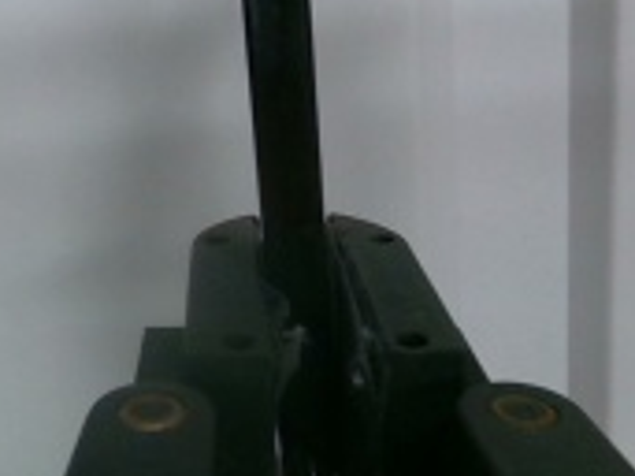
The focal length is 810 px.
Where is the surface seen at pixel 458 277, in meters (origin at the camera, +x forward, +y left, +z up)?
(0.164, -0.027, -0.008)

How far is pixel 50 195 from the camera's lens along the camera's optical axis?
14.7 centimetres

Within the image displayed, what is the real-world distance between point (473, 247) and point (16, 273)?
89 mm

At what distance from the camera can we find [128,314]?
0.155 m

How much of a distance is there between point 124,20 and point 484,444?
4.08 inches

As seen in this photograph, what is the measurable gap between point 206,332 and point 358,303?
0.018 m

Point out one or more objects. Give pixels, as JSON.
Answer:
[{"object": "thin black latch", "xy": [280, 68]}]

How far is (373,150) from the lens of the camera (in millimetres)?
156

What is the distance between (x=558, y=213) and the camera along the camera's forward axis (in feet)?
0.538

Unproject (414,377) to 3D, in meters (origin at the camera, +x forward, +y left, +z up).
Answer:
(0.078, -0.009, -0.013)

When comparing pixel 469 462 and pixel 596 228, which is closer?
pixel 469 462

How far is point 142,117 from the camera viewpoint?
14.7 centimetres

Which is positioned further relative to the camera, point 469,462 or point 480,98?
point 480,98

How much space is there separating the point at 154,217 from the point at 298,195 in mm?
66

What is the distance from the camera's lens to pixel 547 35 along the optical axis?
0.157m

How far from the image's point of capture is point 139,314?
0.155 meters

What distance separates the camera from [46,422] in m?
0.157
